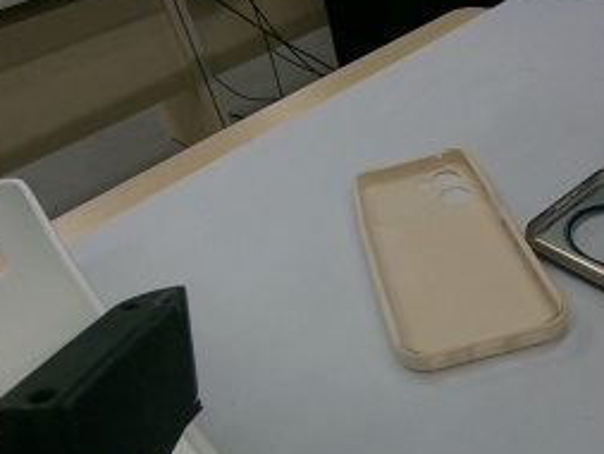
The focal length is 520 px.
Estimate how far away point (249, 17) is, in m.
1.607
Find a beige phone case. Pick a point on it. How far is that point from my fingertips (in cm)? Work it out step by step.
Where the fingertips would meet: at (418, 307), depth: about 11.4 cm
Beige phone case: at (471, 302), depth: about 25.8 cm
Forward = object depth - fingertip depth = 25.8 - 11.4 = 14.4 cm
Right of the fingertips: about 3.9 cm
Down from the fingertips: about 0.7 cm
Straight-line distance = sqrt(forward^2 + right^2 + down^2) = sqrt(14.4^2 + 3.9^2 + 0.7^2) = 14.9 cm
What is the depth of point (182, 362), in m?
0.088
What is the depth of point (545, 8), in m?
0.558
